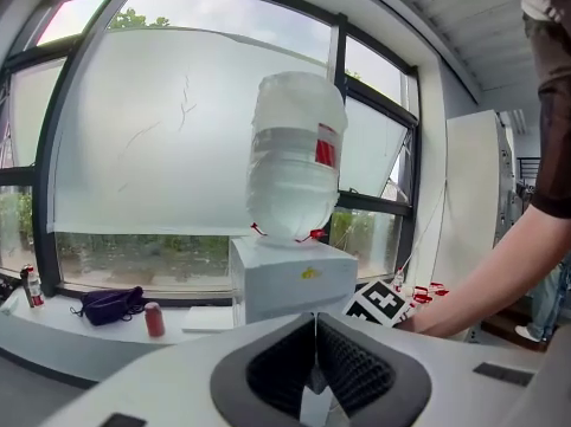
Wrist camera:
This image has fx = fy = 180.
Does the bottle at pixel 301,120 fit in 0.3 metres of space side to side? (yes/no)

Yes

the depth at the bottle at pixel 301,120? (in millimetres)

387 millimetres

